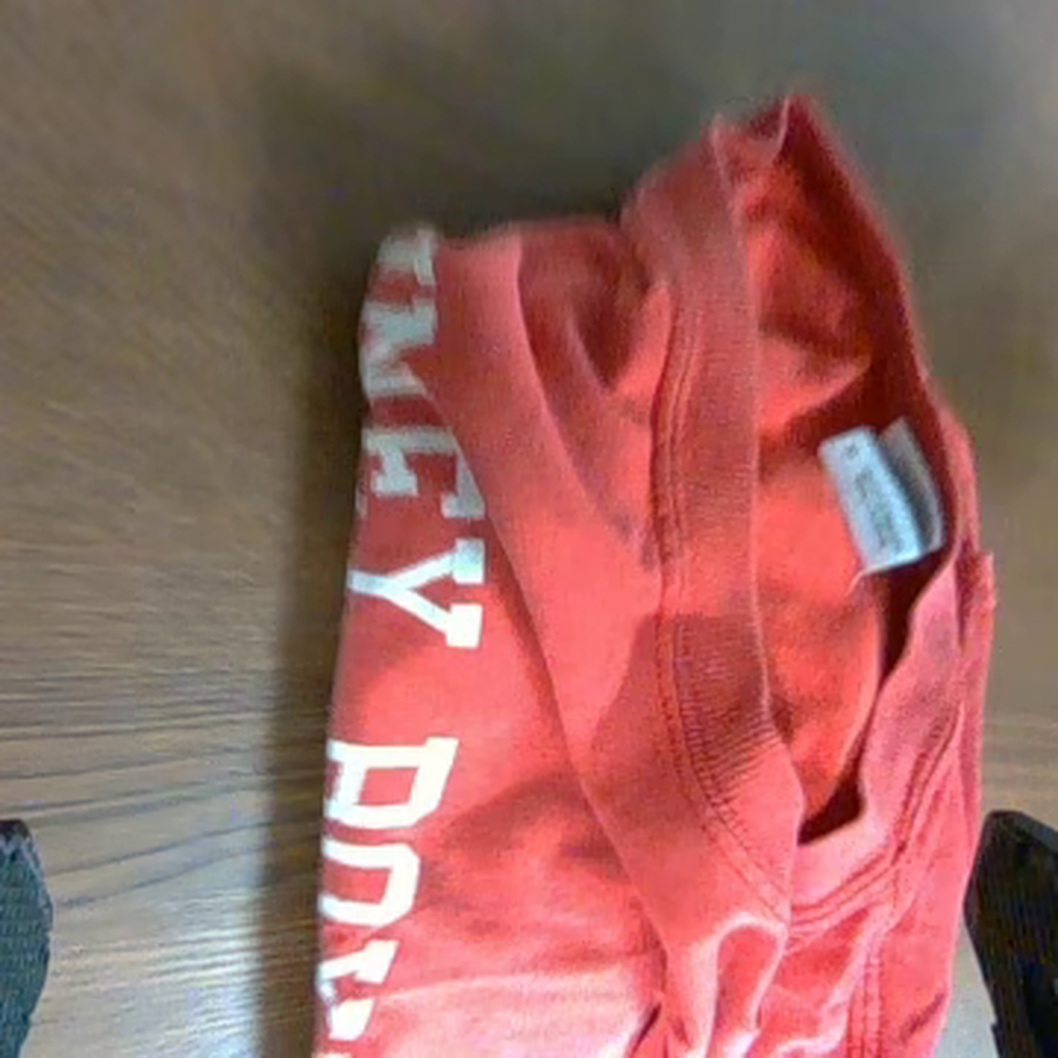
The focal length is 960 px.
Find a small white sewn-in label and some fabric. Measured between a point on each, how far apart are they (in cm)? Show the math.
Small white sewn-in label: pixel (874, 501), depth: about 23.1 cm
Fabric: pixel (650, 821), depth: about 20.3 cm
Gap in the image plane: about 9.0 cm
Depth gap = 23.1 - 20.3 = 2.8 cm
Distance = sqrt(gap in the image plane^2 + depth gap^2) = sqrt(9.0^2 + 2.8^2) = 9.4 cm
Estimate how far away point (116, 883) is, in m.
0.191
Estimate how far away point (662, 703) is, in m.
0.203
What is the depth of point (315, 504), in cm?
21.2
